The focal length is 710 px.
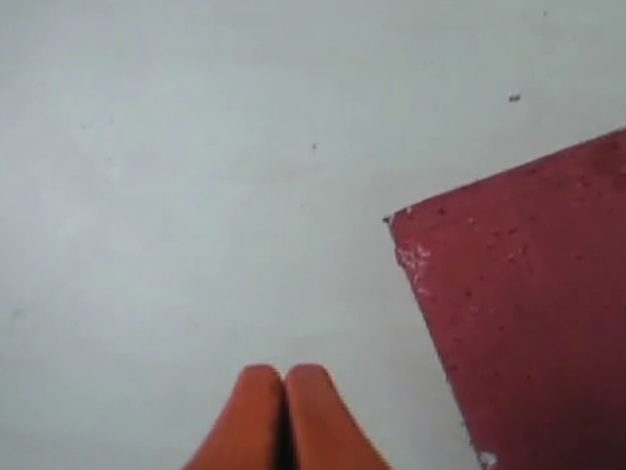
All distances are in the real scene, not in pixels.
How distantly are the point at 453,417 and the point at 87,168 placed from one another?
163mm

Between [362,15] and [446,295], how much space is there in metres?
0.116

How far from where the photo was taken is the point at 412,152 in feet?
0.842

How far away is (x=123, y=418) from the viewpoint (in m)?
0.262

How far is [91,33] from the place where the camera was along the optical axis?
0.273 metres

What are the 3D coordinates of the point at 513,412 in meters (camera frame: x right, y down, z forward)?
(0.054, 0.048, 0.197)

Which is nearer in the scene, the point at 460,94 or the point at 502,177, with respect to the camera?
the point at 502,177

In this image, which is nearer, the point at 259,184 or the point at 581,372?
the point at 581,372

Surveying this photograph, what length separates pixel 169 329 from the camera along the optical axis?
0.263 metres

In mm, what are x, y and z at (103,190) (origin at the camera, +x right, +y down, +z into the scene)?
(-80, -17, 269)

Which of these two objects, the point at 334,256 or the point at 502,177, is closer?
the point at 502,177

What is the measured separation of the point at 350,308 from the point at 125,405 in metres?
0.092

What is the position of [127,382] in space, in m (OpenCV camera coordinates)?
(-0.069, 0.055, 0.263)

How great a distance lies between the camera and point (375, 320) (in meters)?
0.254

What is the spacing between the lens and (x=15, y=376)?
26.8cm

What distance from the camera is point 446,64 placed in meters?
0.257

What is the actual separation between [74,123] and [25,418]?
11.4 cm

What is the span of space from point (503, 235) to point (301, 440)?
125mm

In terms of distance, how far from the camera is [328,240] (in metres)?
0.258

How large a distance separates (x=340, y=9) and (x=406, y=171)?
0.065 meters

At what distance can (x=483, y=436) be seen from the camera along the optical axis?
199 mm
